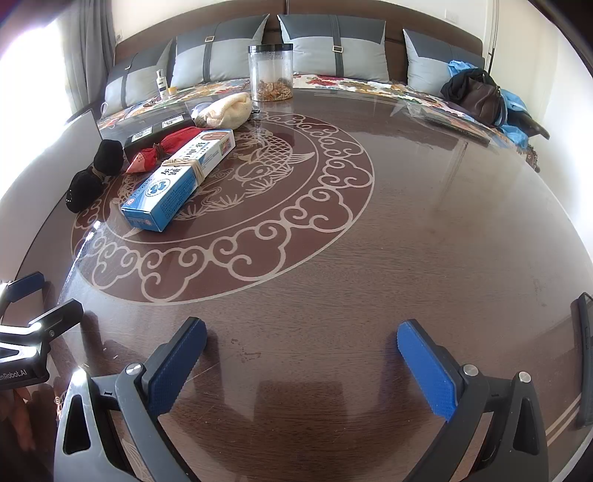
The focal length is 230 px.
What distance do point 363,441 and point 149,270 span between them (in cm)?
16.9

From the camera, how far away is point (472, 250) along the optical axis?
14.8 centimetres

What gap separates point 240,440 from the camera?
0.080 m

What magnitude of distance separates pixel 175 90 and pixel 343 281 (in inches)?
52.36

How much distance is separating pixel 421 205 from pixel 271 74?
37.1 cm

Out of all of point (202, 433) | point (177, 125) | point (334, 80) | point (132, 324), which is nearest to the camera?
point (202, 433)

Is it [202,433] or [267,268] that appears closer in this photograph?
[202,433]

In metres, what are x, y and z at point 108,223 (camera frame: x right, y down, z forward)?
(-0.193, -0.031, 0.167)

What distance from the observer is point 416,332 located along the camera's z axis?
0.093 m

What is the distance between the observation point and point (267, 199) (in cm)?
17.8

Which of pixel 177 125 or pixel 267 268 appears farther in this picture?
pixel 177 125

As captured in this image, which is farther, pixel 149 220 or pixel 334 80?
pixel 334 80

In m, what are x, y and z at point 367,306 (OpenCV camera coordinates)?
(0.038, 0.029, 0.124)

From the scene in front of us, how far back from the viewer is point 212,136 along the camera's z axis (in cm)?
21.0

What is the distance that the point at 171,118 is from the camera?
243mm

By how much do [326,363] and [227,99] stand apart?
293mm

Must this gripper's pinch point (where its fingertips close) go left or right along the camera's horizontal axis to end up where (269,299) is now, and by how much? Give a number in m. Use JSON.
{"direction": "left", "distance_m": 0.018}

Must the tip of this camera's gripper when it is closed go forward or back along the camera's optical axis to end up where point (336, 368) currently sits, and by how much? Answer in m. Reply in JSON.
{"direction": "back", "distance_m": 0.026}

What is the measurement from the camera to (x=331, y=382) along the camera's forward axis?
9.9 cm

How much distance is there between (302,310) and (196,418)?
0.083 metres

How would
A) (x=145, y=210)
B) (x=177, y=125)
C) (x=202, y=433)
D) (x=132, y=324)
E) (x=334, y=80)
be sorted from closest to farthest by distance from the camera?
(x=202, y=433) → (x=132, y=324) → (x=145, y=210) → (x=177, y=125) → (x=334, y=80)

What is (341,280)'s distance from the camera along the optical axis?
0.439 feet

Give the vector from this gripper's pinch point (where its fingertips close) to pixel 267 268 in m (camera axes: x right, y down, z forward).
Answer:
(-0.022, -0.028, 0.010)

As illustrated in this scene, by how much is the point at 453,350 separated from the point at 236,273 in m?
0.141

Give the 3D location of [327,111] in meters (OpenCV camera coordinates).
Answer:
(0.045, -0.233, 0.318)

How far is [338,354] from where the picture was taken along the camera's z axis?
0.108 m

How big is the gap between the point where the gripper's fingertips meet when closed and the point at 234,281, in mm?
46
